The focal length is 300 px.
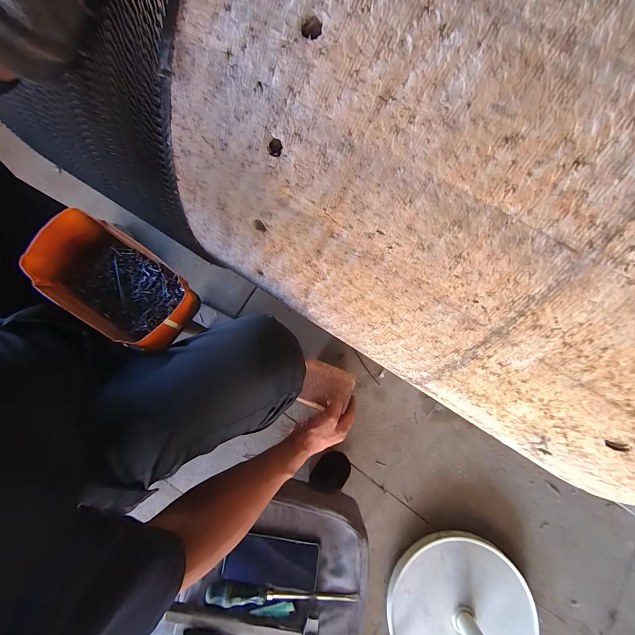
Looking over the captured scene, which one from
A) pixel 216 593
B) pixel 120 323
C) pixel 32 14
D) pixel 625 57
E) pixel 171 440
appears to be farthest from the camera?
pixel 216 593

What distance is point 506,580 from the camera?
679 mm

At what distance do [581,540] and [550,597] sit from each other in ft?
0.506

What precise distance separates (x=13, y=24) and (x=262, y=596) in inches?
30.08

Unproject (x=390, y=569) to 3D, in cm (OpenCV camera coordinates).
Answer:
(17.6, 60.6, 71.8)

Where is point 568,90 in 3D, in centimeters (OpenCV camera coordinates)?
(15.7, -14.2, 18.7)

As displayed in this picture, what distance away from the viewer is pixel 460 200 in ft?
0.736

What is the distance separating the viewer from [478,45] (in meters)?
0.193

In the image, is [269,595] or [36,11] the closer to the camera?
[36,11]

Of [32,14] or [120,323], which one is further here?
[120,323]

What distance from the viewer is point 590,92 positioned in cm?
18.5

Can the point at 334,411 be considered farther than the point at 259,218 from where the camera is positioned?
Yes

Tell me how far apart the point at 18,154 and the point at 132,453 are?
1.098 m

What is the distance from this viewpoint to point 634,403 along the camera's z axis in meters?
0.246

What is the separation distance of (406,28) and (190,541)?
0.530m

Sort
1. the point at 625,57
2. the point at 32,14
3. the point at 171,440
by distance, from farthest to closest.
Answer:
the point at 171,440 > the point at 32,14 > the point at 625,57

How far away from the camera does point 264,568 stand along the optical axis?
51.7 centimetres

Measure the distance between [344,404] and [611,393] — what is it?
1.303ft

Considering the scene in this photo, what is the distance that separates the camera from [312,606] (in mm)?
503

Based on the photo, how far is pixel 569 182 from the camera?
0.200 meters

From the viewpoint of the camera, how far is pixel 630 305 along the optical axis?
0.702ft

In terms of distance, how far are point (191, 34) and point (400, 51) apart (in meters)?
0.171

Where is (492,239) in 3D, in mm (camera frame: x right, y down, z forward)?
(134, -59, 228)
